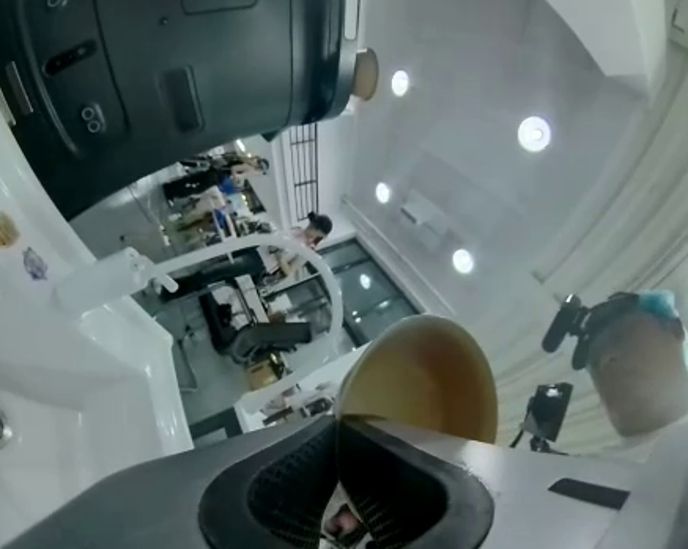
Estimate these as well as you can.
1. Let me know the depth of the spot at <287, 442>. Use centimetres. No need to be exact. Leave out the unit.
7
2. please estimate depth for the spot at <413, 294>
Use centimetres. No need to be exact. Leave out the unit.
574
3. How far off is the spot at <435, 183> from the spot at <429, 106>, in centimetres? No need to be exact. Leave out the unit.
148
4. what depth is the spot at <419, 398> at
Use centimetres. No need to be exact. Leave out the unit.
14
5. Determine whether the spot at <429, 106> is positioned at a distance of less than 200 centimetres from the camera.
nope
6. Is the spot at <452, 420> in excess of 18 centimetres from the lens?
nope
